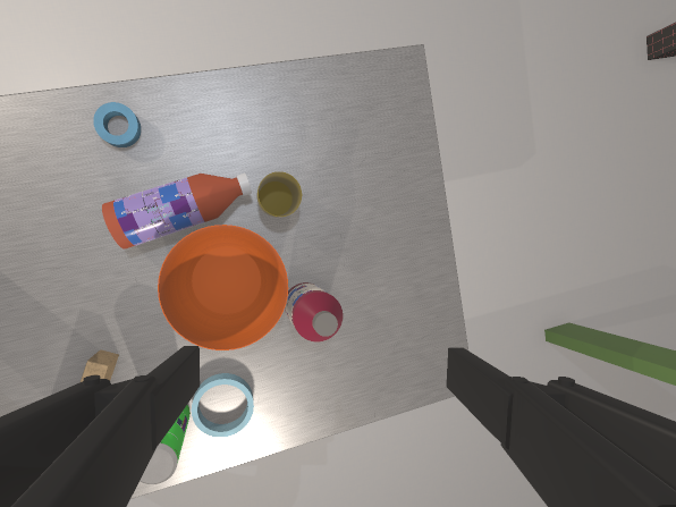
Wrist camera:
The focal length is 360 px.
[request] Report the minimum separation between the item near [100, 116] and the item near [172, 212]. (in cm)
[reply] approximately 7.1 cm
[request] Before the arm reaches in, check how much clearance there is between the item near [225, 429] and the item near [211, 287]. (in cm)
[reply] approximately 7.2 cm
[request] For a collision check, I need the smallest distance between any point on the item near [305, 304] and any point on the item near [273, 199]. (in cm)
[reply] approximately 10.8 cm
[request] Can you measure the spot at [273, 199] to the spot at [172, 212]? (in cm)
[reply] approximately 15.4 cm
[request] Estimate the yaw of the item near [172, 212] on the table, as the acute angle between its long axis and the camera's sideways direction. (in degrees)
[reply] approximately 19 deg
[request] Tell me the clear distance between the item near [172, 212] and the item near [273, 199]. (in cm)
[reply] approximately 0.7 cm
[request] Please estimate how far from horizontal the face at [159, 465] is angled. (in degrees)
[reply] approximately 0 deg
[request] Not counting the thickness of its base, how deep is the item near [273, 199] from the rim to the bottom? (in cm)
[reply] approximately 6.1 cm
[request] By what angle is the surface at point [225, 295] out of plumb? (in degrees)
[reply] approximately 90 deg
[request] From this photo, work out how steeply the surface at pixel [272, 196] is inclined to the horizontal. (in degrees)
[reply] approximately 0 deg
